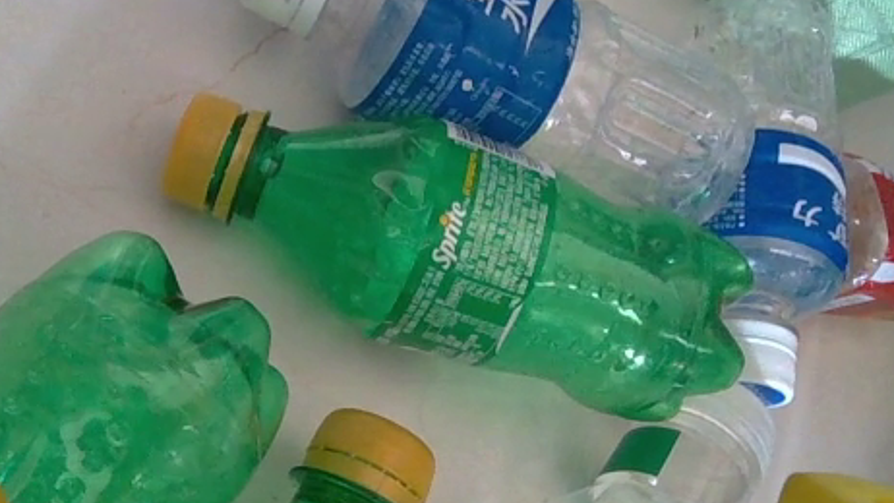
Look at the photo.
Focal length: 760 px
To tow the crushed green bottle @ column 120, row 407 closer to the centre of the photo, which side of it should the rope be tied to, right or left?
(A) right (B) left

A

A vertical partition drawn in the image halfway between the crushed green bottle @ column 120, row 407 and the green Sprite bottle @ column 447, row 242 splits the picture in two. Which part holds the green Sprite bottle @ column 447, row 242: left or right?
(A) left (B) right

B

